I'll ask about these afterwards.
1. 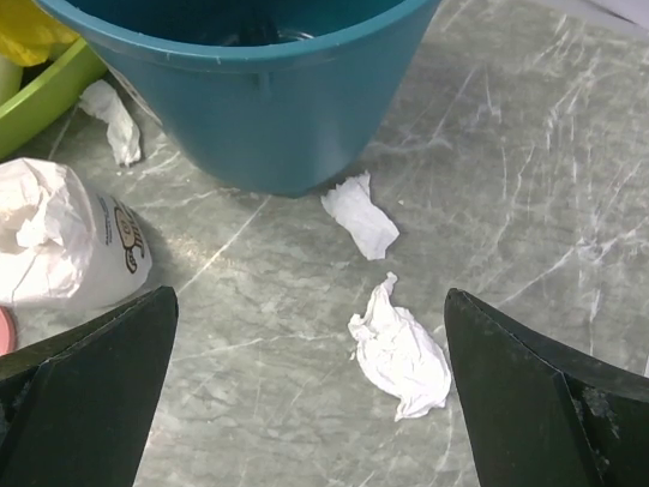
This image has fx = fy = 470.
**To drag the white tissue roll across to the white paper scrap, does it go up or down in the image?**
Down.

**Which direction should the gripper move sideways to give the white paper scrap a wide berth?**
Left.

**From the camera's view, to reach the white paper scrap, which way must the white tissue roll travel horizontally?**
Right.

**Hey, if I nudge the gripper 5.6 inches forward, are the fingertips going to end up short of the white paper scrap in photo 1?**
No.

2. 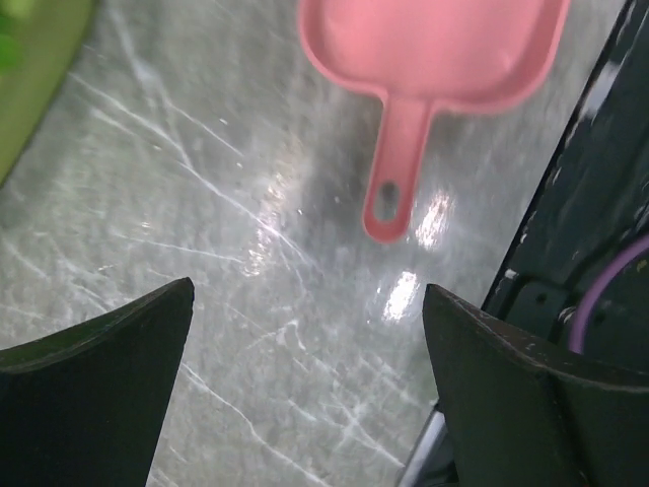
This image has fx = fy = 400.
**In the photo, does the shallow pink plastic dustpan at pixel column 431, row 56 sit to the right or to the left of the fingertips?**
Right.

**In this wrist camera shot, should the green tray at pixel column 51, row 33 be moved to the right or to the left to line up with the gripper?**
Right.

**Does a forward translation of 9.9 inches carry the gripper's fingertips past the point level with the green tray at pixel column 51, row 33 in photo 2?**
Yes.

